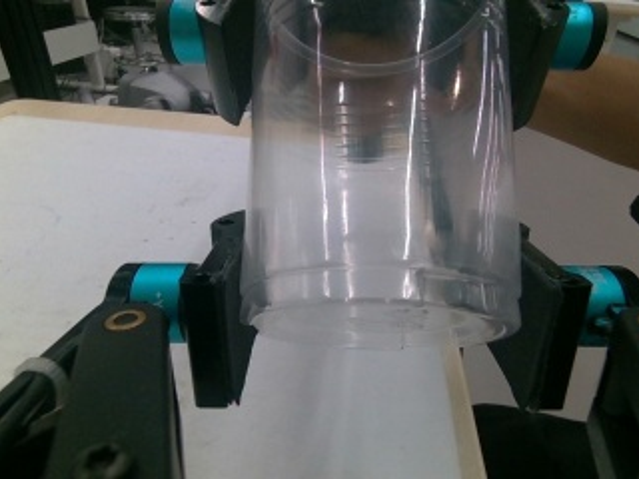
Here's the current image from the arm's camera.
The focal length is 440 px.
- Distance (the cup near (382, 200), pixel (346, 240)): 1 cm
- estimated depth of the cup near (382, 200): 8 cm
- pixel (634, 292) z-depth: 8 cm
